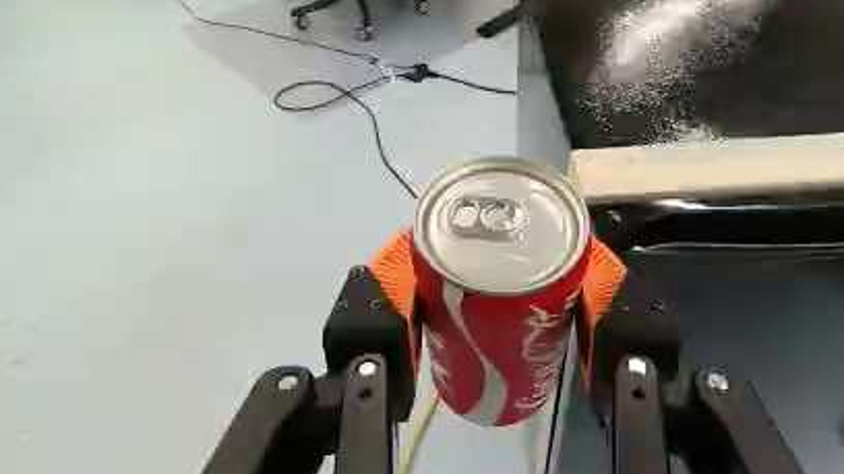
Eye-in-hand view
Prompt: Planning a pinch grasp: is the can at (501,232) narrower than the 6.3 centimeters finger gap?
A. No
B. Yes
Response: B

